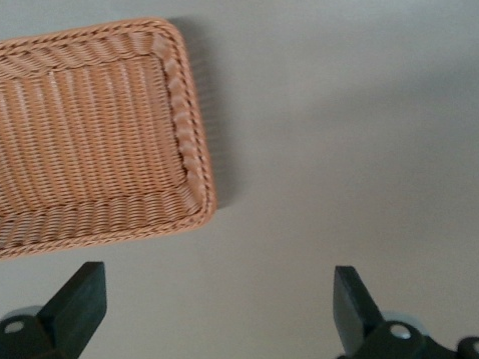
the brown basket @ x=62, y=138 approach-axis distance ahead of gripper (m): 0.327
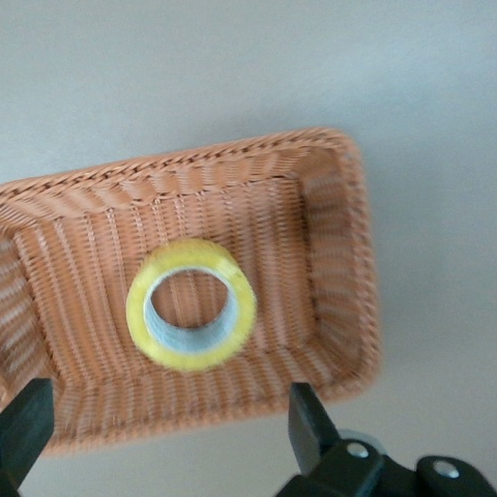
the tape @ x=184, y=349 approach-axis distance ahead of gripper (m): 0.199
